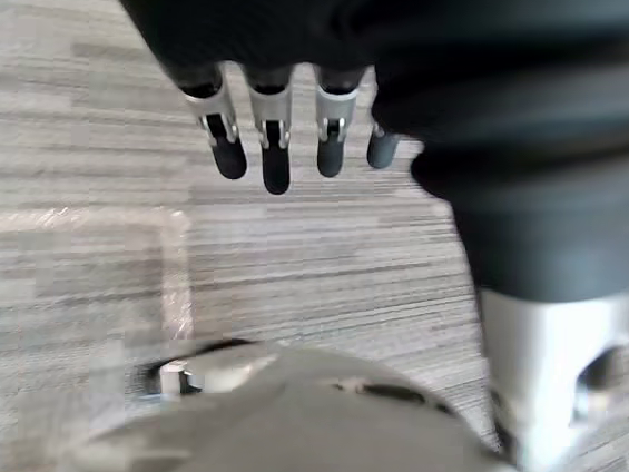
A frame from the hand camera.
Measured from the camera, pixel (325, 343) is 0.60 m away.
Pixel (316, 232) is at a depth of 0.64 m.
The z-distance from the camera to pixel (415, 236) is 0.72 m.
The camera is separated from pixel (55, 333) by 0.47 m.
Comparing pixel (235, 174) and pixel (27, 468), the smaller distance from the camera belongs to pixel (235, 174).
